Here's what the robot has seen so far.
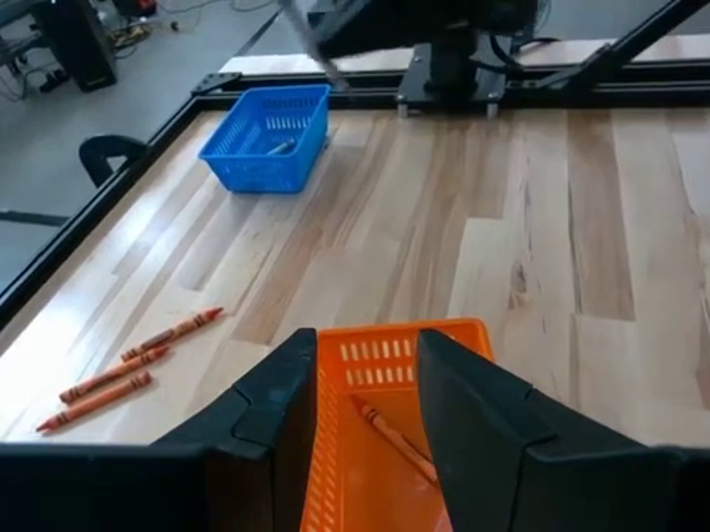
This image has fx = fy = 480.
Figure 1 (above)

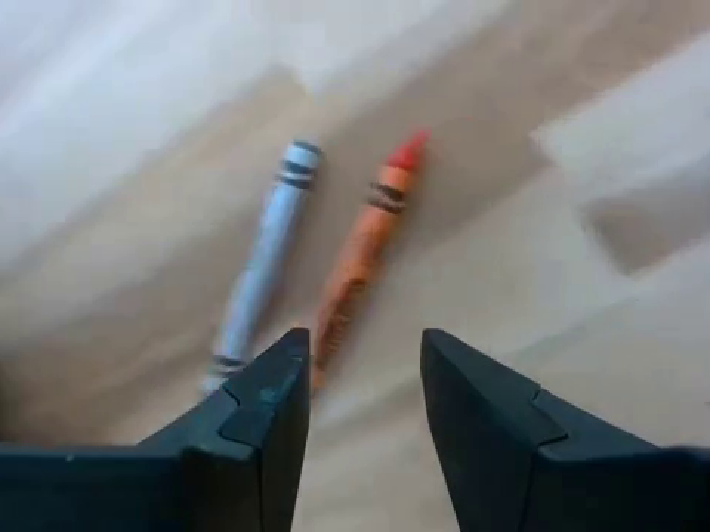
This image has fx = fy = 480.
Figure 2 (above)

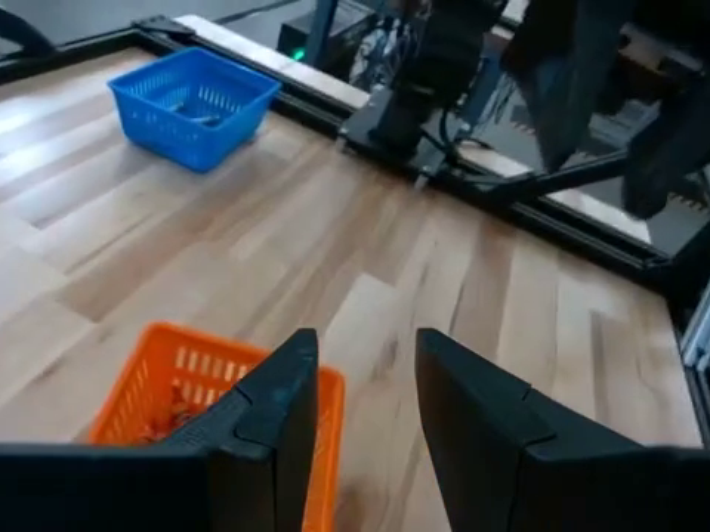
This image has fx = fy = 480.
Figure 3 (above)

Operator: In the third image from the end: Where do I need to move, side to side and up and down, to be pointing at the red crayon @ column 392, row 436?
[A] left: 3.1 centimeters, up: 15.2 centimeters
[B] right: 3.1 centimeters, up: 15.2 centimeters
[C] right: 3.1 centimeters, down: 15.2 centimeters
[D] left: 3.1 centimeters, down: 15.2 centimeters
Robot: [C]
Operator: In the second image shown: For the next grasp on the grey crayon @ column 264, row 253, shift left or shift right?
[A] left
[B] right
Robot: [A]
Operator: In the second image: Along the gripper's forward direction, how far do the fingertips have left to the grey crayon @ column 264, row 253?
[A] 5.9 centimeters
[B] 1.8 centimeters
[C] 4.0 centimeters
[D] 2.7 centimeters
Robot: [C]
